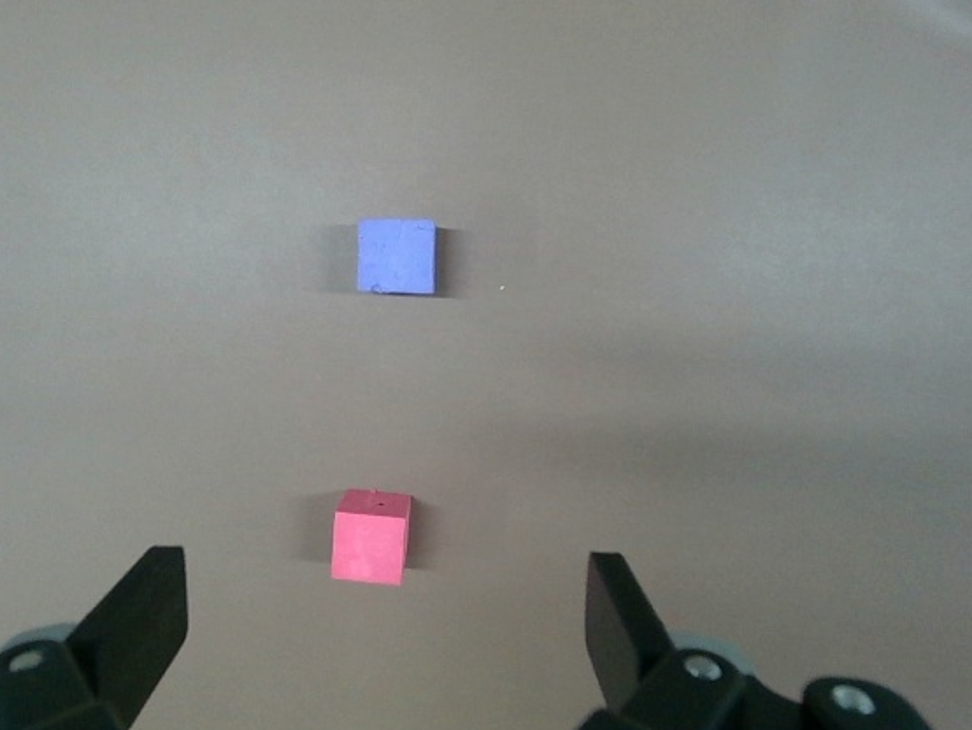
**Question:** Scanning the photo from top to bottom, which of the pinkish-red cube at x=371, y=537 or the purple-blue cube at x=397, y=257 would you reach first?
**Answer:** the purple-blue cube

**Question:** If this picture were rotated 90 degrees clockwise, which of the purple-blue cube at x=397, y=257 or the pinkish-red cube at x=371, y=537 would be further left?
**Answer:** the pinkish-red cube

